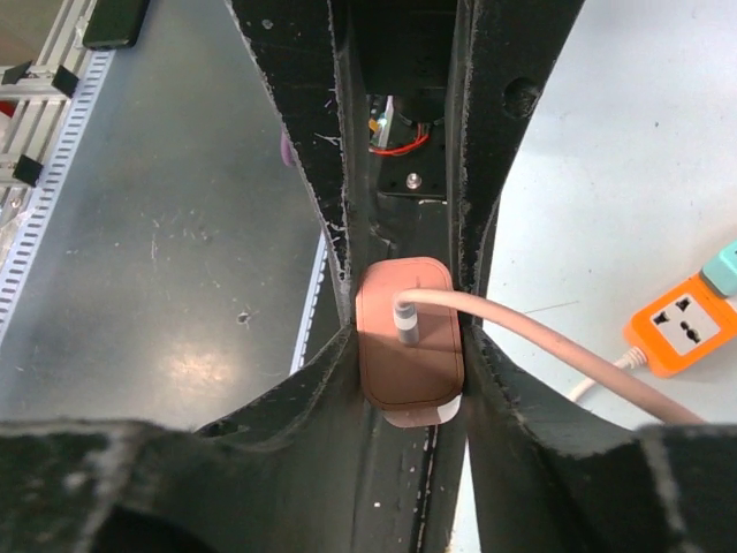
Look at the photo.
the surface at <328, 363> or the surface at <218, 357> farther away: The surface at <218, 357>.
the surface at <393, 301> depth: 12.7 centimetres.
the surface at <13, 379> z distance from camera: 53.5 centimetres.
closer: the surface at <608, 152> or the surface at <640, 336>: The surface at <640, 336>.
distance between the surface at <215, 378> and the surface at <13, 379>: 23.6 centimetres.
